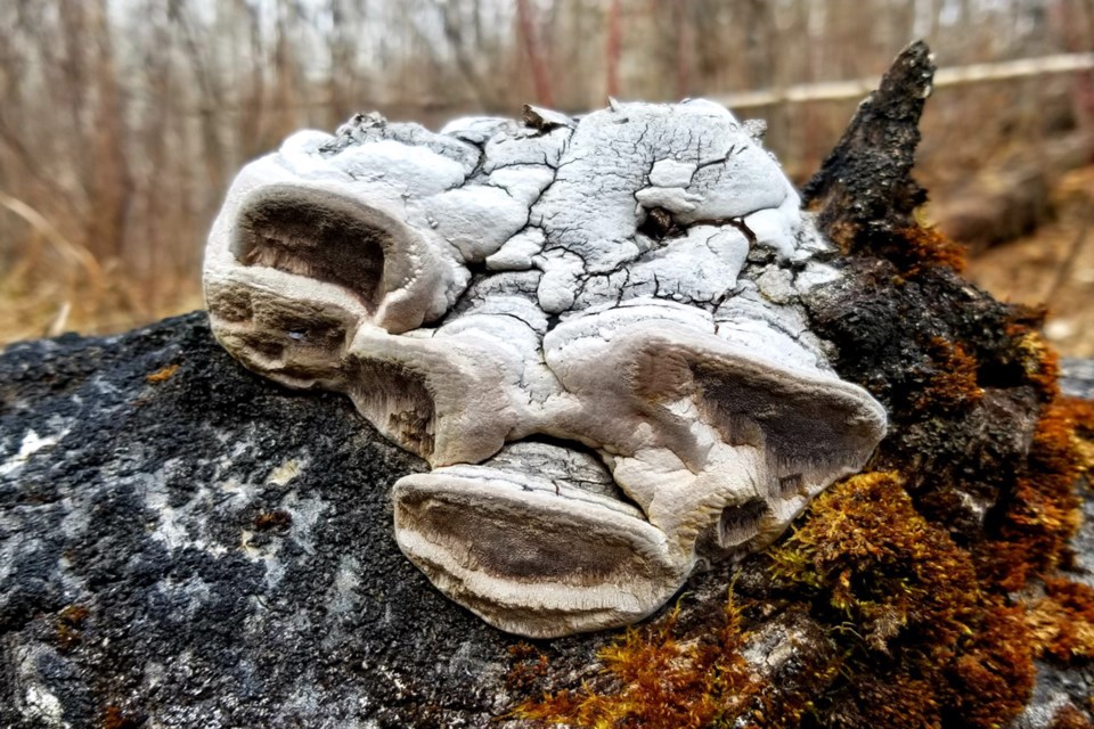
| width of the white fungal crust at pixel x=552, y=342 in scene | 14.5 cm |
